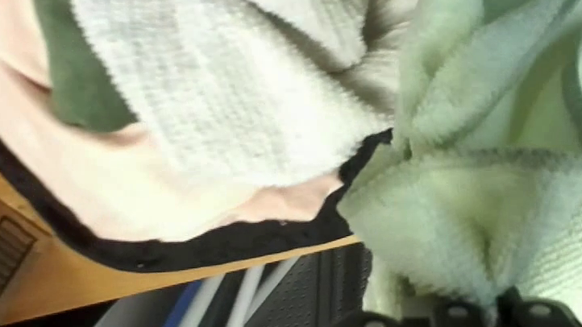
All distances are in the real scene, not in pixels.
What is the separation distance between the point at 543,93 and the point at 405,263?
5.8cm

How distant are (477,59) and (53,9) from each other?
0.22 metres

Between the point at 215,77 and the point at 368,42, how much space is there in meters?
0.07

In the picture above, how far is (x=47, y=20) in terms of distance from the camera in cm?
29.6

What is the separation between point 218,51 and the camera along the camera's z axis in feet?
0.88

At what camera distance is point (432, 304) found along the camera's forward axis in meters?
0.13

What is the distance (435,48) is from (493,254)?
0.181 ft

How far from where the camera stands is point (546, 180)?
12.8 centimetres

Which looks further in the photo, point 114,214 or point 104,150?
point 114,214

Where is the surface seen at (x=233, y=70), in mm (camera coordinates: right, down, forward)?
(-25, -41, 273)

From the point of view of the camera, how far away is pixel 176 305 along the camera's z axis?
1.48 meters

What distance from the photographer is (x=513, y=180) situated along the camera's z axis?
131 millimetres

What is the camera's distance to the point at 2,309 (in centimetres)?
55.7

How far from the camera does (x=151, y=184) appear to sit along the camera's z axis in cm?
33.4

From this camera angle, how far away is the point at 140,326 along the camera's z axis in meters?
1.39

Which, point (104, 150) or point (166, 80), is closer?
point (166, 80)

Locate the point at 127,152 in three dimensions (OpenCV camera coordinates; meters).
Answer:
(-0.085, -0.005, 0.324)

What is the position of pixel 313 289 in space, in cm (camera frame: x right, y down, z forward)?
(4.6, 25.2, 116.7)

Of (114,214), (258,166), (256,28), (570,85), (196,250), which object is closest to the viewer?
(570,85)

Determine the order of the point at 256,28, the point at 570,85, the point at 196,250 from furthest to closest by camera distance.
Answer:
the point at 196,250 → the point at 256,28 → the point at 570,85

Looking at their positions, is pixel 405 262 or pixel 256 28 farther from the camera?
pixel 256 28

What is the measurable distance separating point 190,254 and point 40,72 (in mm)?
283

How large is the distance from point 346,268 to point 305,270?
9.5cm
